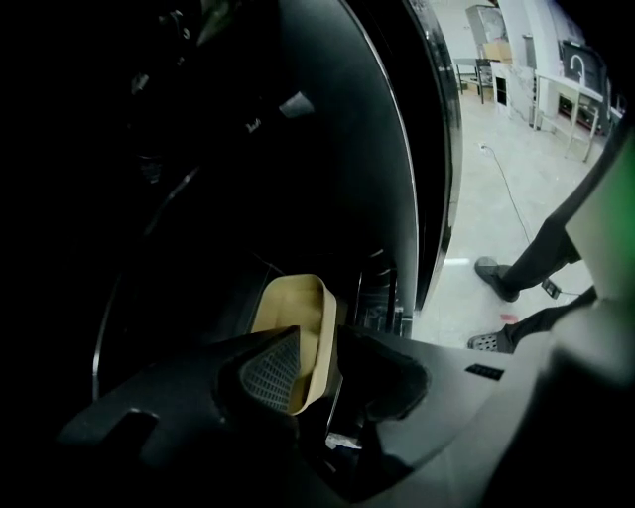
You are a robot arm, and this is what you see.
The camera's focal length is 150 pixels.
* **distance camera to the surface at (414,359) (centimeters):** 5.0
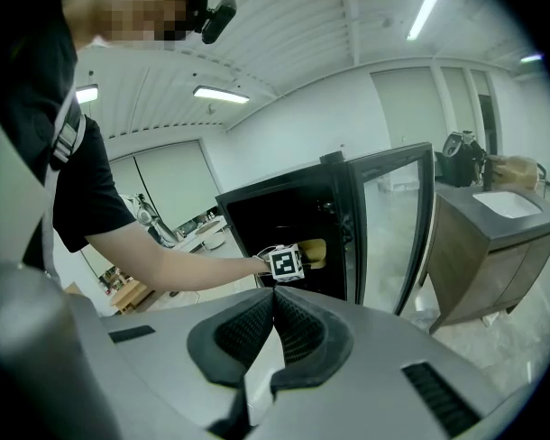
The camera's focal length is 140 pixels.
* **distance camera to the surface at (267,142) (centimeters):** 346.2
